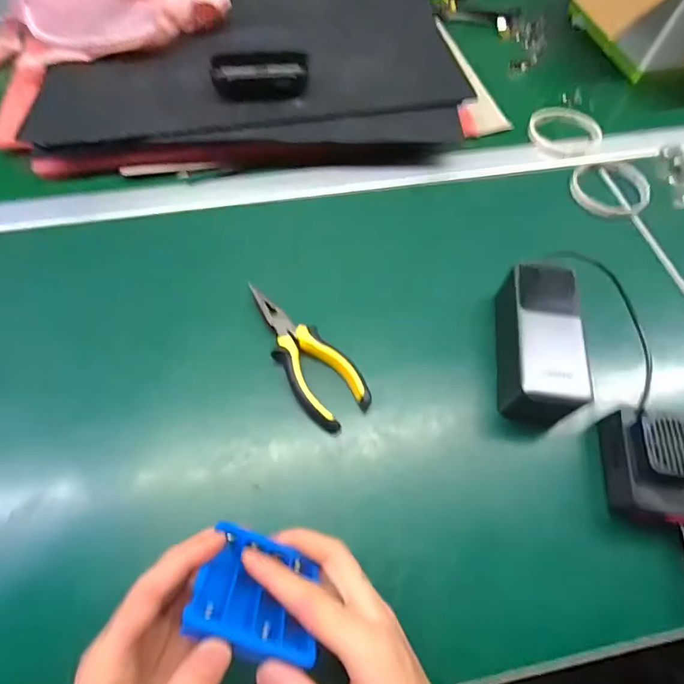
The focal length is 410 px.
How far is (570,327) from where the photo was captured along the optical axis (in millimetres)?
330

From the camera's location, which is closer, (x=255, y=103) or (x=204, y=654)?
(x=204, y=654)

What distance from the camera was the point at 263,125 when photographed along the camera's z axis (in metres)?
0.446

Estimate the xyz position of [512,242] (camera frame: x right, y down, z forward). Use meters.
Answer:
(0.191, -0.111, 0.459)

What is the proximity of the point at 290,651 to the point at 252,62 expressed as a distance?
54.1 centimetres

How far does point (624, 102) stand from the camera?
594mm

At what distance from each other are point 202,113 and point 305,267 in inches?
7.68

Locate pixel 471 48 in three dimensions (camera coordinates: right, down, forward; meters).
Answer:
(0.188, -0.426, 0.594)

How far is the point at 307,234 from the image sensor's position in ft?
1.592

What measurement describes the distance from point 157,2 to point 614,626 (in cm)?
70.9

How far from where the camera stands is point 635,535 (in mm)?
297

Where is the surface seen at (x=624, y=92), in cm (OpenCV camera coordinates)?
(41.3, -36.4, 59.7)

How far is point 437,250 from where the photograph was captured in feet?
1.605

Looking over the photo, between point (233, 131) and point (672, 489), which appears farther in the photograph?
point (233, 131)

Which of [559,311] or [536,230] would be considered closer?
[559,311]

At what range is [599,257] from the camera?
0.431 m

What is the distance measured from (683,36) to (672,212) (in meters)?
0.238

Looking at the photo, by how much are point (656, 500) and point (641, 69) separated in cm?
56.9

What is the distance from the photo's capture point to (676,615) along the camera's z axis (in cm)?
27.5

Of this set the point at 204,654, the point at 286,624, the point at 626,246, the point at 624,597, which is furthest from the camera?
the point at 626,246

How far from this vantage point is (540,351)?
12.53 inches

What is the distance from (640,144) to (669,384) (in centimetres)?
30.4

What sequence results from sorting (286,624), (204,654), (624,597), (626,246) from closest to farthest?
(204,654), (286,624), (624,597), (626,246)
